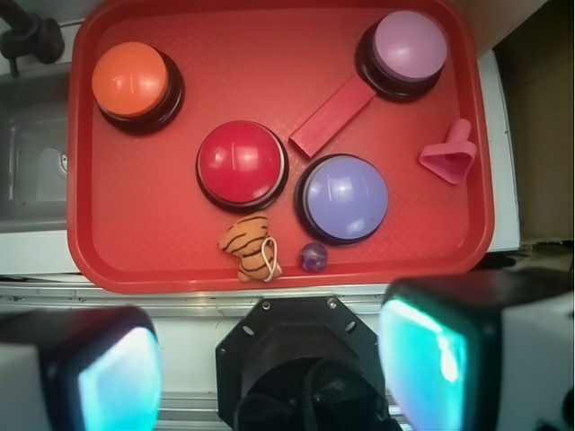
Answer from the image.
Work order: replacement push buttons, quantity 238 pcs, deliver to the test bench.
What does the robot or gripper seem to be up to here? It seems to be getting ready to handle or press the buttons and small objects in front of it.
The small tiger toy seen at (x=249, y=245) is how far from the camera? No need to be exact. ~265 mm.
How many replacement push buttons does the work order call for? The work order calls for 238 pcs.
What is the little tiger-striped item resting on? The red tray
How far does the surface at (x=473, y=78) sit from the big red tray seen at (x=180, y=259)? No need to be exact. ~344 mm.
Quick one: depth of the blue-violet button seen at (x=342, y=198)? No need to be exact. ~265 mm.
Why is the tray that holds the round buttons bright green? The tray isn't green; it's red.
